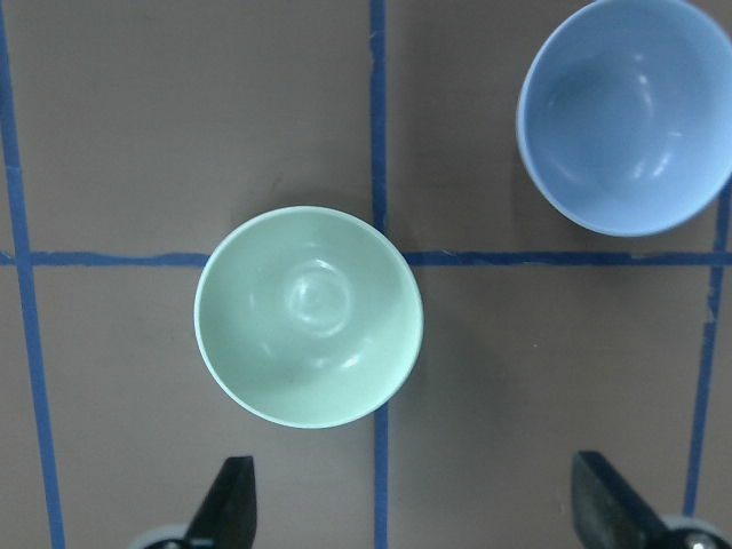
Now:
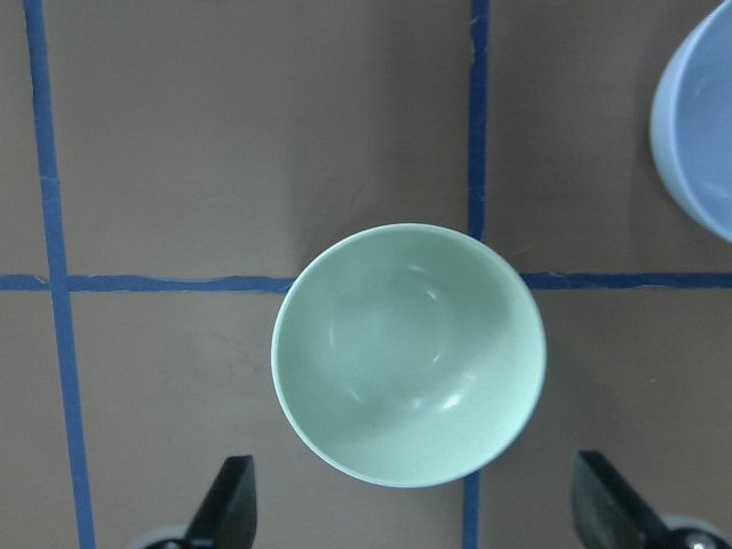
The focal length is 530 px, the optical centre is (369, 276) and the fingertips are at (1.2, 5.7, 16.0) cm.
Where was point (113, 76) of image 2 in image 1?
[66, 81]
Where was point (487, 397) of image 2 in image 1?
[382, 356]
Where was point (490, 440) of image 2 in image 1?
[381, 390]
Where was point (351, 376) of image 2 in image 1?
[271, 340]
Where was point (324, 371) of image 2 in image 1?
[246, 334]
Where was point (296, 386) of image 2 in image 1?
[219, 346]
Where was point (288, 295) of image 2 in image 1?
[207, 267]
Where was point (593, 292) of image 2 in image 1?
[482, 268]
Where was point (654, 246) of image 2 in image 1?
[533, 229]
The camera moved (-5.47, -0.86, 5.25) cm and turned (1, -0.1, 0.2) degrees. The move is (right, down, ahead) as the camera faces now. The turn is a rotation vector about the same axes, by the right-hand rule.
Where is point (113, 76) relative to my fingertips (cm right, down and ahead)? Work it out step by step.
Match in image 1: (66, 81)
Lens distortion: small
Corrected for the turn = (66, 81) rotated by (-1, 0.1, -0.2) degrees = (68, 93)
Shift in x = 68 - 113 = -45 px
Pixels from centre = 68 - 369 = -301 px
Depth = (focal length · move right - pixels from centre · move ahead) / shift = (530 · (-5.47) - (-301) · 5.25) / (-45) = (-2899.1 - (-1580.25)) / (-45) = -1318.85 / (-45) = 29.3 cm
Right of the camera = (x - centre x) · depth / focal length = (113 - 369) · 29.3 / 530 = -14.2 cm
Down from the camera = (y - centre y) · depth / focal length = (76 - 276) · 29.3 / 530 = -11.1 cm
From the fingertips = (right, down, depth) - fingertips = (-14.2, -11.1, 29.3) - (1.2, 5.7, 16.0) = (-15.4, -16.8, 13.3) cm
Would closing now pinch that exact spot? no
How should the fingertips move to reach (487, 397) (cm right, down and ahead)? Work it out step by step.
Match in image 1: (382, 356)
Lens distortion: small
Corrected for the turn = (382, 356) rotated by (-1, 0.1, -0.2) degrees = (383, 365)
Shift in x = 383 - 487 = -104 px
Pixels from centre = 383 - 369 = 14 px
Depth = (focal length · move right - pixels from centre · move ahead) / shift = (530 · (-5.47) - 14 · 5.25) / (-104) = (-2899.1 - 73.5) / (-104) = -2972.6 / (-104) = 28.6 cm
Right of the camera = (x - centre x) · depth / focal length = (487 - 369) · 28.6 / 530 = 6.4 cm
Down from the camera = (y - centre y) · depth / focal length = (397 - 276) · 28.6 / 530 = 6.5 cm
From the fingertips = (right, down, depth) - fingertips = (6.4, 6.5, 28.6) - (1.2, 5.7, 16.0) = (5.2, 0.8, 12.6) cm
Would closing now pinch that exact spot? no
